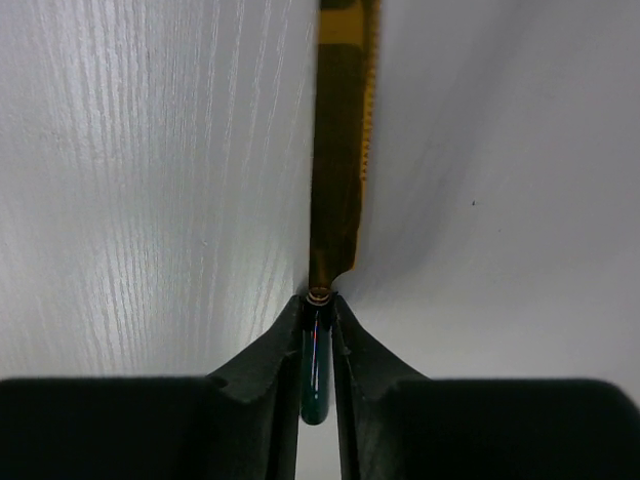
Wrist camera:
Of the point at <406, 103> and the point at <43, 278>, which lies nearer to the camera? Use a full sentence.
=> The point at <406, 103> and the point at <43, 278> differ in depth, and the closer of them is the point at <406, 103>.
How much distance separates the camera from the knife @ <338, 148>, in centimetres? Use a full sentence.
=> The distance between the lens and the knife @ <338, 148> is 11.1 cm.
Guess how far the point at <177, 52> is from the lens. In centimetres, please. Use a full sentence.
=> Along the camera's viewing axis, the point at <177, 52> is 9.7 cm out.
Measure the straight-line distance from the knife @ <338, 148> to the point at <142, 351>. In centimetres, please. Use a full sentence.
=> A string stretched from the knife @ <338, 148> to the point at <142, 351> would measure 12.4 cm.
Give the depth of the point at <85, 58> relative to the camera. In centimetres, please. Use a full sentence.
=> In camera coordinates, the point at <85, 58> has a depth of 9.8 cm.
